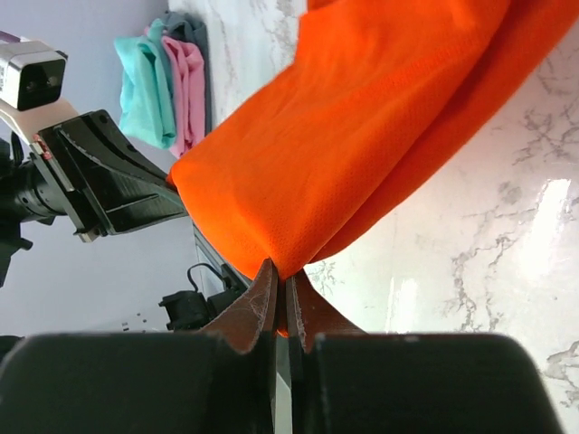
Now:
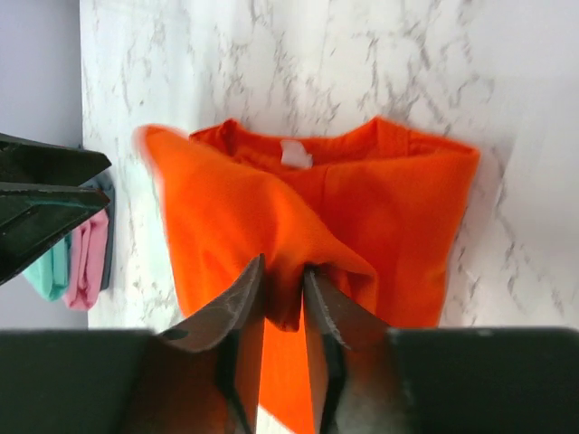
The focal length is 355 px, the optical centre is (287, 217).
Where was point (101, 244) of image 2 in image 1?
[200, 90]
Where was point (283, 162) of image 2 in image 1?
out of view
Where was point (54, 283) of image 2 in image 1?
[164, 131]
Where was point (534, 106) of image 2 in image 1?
out of view
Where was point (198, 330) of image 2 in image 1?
on the gripper
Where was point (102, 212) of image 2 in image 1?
[197, 51]
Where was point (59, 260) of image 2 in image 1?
[165, 107]
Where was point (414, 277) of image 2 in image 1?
out of view
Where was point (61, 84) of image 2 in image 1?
out of view
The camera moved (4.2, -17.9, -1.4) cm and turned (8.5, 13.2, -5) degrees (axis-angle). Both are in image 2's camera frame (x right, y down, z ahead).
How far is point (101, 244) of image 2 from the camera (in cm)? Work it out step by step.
Match in image 1: (200, 90)
Lens distortion: small
Corrected for the turn = (200, 90) rotated by (-8.5, -13.2, 5) degrees = (123, 128)
Shift in y = 128 - 244 = -116 px
Pixels from centre = 128 - 217 = -89 px
Depth = (focal length * move down - pixels from centre * move ahead) / shift = (355 * (-17.9) - (-89) * (-1.4)) / (-116) = (-6354.5 - 124.6) / (-116) = -6479.1 / (-116) = 55.9 cm
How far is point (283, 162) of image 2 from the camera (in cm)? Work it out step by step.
Match in image 1: out of view, so can't triangulate
Depth: about 24.0 cm
